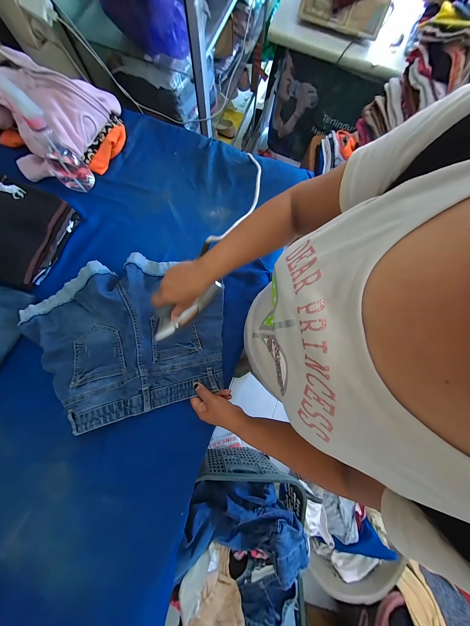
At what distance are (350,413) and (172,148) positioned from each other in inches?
28.62

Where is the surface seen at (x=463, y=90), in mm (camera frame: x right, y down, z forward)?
(163, -158, 143)

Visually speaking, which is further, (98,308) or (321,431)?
(98,308)

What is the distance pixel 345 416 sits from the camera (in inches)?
7.00

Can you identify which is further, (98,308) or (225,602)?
(225,602)

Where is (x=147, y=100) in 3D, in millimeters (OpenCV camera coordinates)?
(-309, -749, 707)

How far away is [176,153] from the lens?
1.852 ft

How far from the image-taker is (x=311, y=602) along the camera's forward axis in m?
1.15

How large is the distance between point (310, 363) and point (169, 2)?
88.3cm

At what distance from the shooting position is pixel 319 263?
8.06 inches

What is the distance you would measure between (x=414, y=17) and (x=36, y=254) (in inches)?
66.43

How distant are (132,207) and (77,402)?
1.601 ft

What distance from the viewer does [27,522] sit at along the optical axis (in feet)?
1.35

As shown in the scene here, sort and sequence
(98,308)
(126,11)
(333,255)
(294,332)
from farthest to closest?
1. (126,11)
2. (98,308)
3. (294,332)
4. (333,255)

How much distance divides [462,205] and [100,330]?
0.58m

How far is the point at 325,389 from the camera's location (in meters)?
0.19

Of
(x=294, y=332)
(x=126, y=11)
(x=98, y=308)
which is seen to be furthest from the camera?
(x=126, y=11)

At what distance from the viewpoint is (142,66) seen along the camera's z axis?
2.108 ft

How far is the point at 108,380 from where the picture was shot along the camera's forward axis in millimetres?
424

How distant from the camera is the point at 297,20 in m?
0.86

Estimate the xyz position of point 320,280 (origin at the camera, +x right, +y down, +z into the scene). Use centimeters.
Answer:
(8.5, -3.2, 20.0)

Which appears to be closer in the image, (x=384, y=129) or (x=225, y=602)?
(x=225, y=602)

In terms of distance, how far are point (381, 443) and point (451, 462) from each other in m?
0.04
